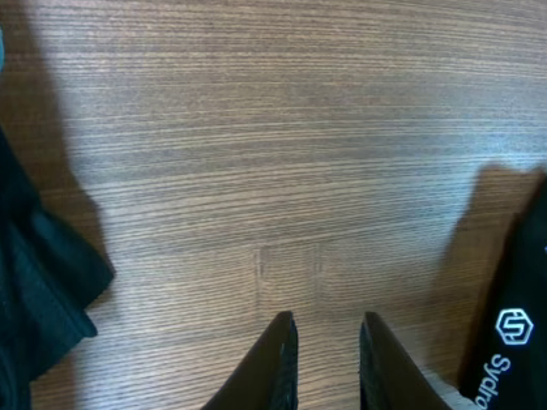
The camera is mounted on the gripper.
Imagine arms parked at each side of the frame. Which arm, left or right, would need to stretch less to reach the dark garment at pixel column 11, row 274?

Left.

Which side of centre, right or left, is the only one the part of the dark garment at pixel column 11, row 274 is absent from?

Right.

